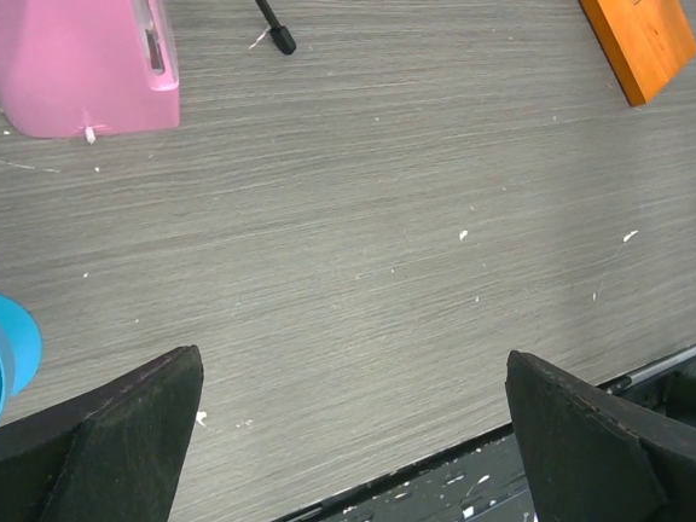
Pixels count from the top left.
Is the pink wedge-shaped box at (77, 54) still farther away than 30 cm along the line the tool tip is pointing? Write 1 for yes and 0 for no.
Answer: 0
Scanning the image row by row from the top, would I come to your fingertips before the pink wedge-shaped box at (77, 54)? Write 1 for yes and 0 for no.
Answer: 0
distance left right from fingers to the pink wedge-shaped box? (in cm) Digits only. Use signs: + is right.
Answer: -13.7
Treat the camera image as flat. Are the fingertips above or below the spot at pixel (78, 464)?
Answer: above
